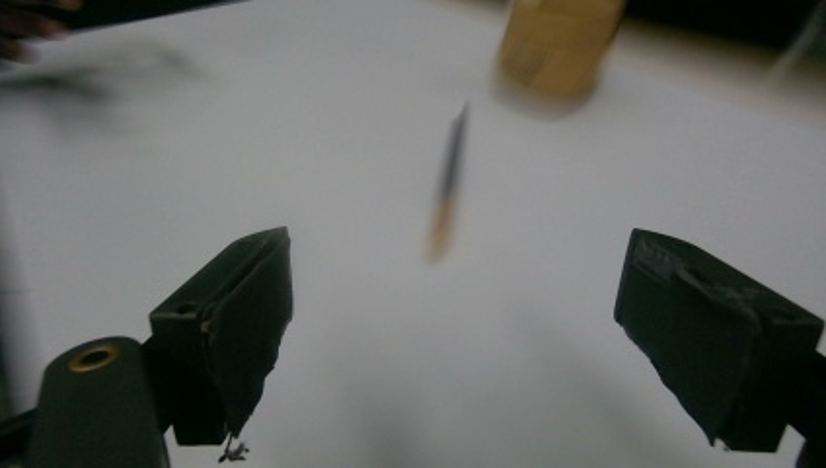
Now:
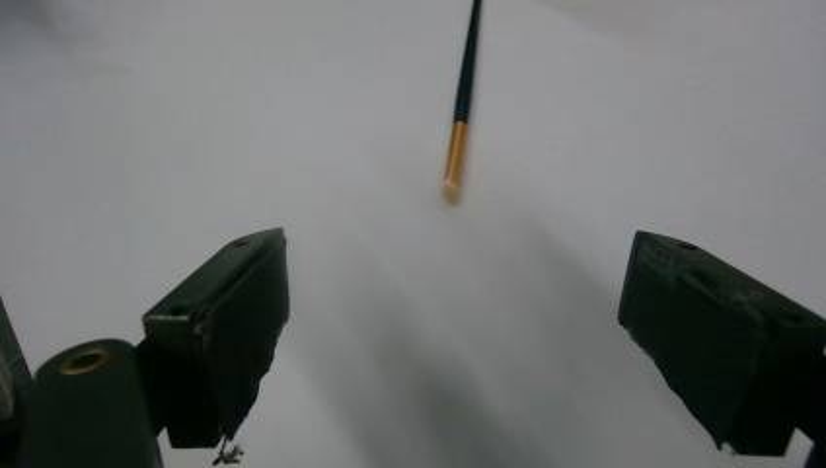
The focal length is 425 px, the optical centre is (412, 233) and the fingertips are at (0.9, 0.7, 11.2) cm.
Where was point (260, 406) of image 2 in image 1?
[263, 404]
